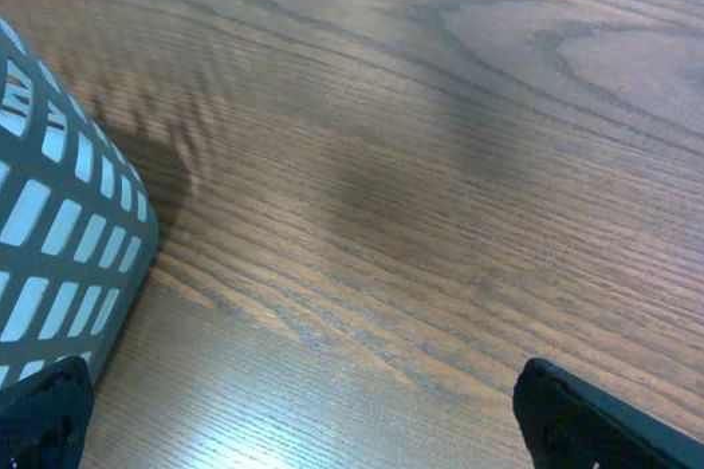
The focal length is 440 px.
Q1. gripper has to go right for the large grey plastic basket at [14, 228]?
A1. no

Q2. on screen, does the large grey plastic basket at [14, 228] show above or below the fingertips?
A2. above

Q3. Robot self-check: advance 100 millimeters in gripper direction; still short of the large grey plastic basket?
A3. no

